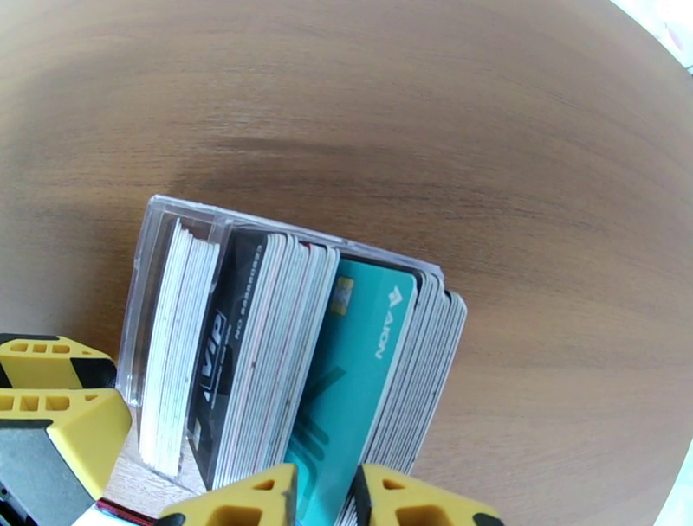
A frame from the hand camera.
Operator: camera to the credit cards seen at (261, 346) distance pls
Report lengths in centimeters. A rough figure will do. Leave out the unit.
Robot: 10
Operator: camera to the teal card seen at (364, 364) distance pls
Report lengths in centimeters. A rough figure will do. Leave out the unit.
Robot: 10
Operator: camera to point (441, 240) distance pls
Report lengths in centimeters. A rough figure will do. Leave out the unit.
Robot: 17
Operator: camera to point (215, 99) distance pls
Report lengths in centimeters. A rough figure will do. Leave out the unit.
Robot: 16
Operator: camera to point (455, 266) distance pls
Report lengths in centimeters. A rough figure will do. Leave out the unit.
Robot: 17
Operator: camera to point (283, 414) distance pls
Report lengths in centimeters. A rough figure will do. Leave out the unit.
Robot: 10
